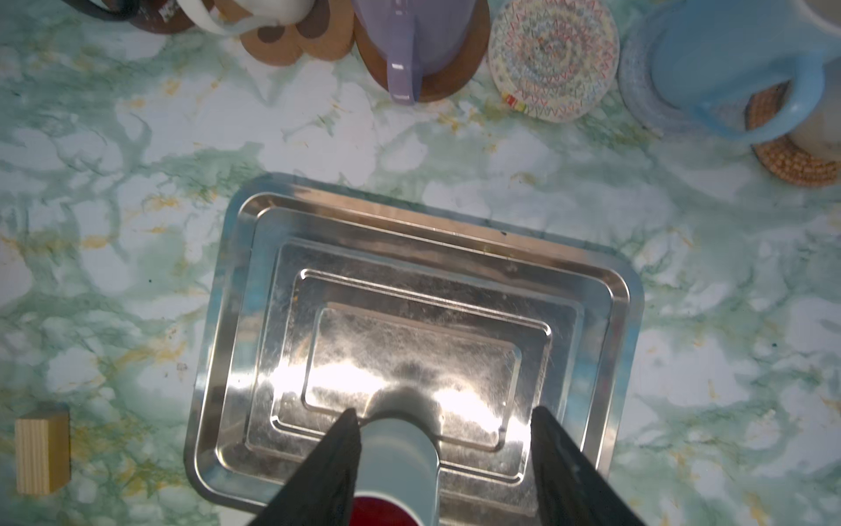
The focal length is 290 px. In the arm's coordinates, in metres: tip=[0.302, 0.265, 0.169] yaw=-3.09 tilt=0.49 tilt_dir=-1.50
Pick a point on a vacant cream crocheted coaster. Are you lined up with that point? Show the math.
Vacant cream crocheted coaster: at (553, 62)
Going straight down, the gripper lands at: (438, 327)
Gap right in the picture ≈ 0.094 m
Gap up in the picture ≈ 0.207 m
Picture right, in the arm's axes = (cos(yaw), sin(yaw)) = (cos(-3.09), sin(-3.09)) = (-0.999, -0.052)
Picture up, in the arm's axes = (-sin(yaw), cos(yaw)) = (0.052, -0.999)
Move = gap right · picture right + gap up · picture up = 0.094 · (-0.999, -0.052) + 0.207 · (0.052, -0.999) = (-0.083, -0.212) m
New position = tip + move = (0.302, 0.265) + (-0.083, -0.212) = (0.219, 0.053) m
Distance to move = √((-0.083)² + (-0.212)²) = 0.228 m
Lined up (within 0.02 m)? 0.228 ≥ 0.02, so no
